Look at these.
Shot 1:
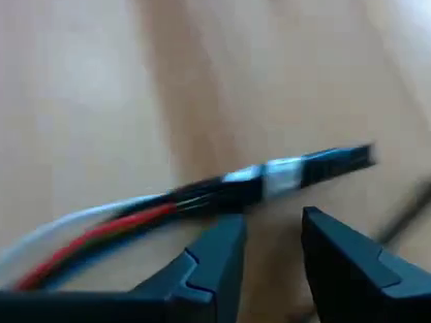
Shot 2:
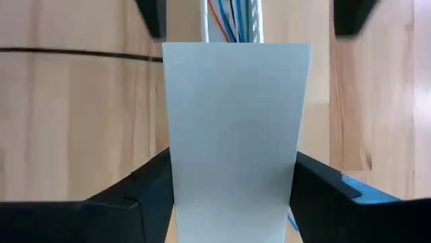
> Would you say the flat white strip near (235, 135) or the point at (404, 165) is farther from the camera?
The point at (404, 165)
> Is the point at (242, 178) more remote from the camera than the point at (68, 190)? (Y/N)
N
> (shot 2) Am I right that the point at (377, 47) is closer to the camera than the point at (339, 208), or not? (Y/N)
N
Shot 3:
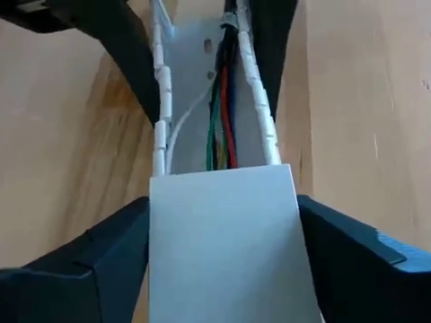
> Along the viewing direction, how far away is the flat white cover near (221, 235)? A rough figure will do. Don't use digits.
Nine centimetres
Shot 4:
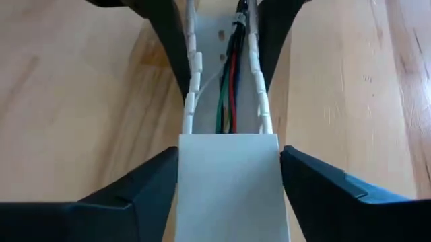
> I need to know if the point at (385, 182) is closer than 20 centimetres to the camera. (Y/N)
Y
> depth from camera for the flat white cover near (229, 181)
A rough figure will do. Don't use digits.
Nine centimetres
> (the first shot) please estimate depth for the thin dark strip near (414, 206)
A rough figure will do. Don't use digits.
Ten centimetres
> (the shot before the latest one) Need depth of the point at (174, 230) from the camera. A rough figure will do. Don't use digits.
Nine centimetres
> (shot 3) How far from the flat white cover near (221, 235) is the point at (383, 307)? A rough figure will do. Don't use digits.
Four centimetres
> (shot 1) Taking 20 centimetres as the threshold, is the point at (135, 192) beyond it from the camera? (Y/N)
N
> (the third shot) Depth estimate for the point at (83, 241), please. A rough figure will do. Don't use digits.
Seven centimetres
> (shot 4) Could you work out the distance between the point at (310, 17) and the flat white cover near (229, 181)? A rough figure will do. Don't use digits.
Eighteen centimetres
